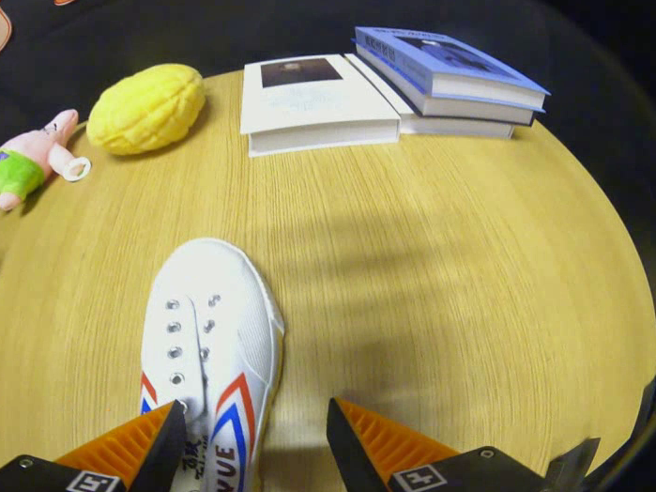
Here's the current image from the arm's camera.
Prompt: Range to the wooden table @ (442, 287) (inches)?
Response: About 8.5 inches.

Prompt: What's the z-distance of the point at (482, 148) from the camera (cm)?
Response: About 31.7 centimeters.

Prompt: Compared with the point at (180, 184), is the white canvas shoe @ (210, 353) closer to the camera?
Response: Yes.

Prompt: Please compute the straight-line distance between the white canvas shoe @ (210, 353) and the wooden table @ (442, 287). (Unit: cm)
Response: About 16.6 centimeters.

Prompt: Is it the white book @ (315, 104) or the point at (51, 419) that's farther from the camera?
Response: The white book @ (315, 104).

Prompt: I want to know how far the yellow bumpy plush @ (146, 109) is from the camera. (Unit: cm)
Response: About 27.8 centimeters.

